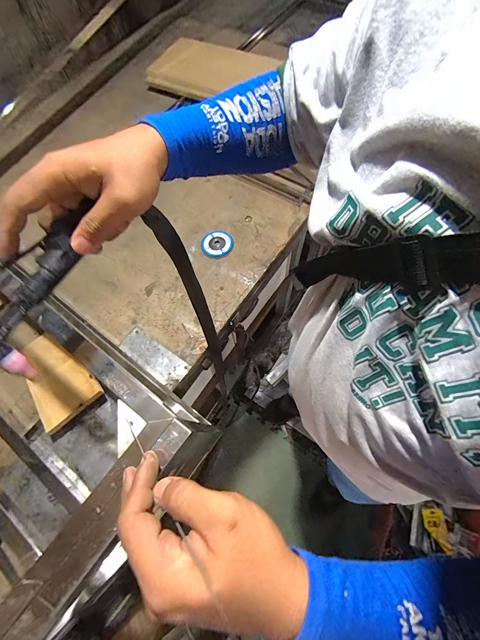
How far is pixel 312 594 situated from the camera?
18.2 cm

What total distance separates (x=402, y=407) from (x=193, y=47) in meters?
1.518

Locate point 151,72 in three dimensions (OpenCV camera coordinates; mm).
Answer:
(-341, -951, 1074)

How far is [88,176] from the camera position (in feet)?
0.761

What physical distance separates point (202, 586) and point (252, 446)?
1.226 metres

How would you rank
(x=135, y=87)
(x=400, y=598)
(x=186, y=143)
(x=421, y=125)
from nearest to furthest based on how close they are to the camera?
(x=421, y=125) < (x=400, y=598) < (x=186, y=143) < (x=135, y=87)

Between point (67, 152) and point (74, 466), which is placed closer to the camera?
point (67, 152)

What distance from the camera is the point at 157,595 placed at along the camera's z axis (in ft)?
0.546

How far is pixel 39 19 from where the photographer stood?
4.284 feet

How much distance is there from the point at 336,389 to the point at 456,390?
0.129 meters

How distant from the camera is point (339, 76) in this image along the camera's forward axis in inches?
10.16

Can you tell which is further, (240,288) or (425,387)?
(240,288)

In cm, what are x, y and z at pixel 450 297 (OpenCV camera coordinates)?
(14.0, -1.5, 18.5)

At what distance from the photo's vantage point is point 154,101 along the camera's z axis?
1031 millimetres

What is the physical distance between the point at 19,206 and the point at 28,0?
162.6 centimetres

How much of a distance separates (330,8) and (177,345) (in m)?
1.959

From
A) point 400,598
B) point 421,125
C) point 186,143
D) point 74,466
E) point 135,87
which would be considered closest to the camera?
point 421,125

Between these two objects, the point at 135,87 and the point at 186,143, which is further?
the point at 135,87

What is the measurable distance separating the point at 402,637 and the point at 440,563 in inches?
3.30

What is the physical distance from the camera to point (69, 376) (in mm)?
641

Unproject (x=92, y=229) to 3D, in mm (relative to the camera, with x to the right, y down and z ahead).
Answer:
(-133, -81, 252)

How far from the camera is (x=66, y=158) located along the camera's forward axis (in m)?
0.227

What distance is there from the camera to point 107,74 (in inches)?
47.23
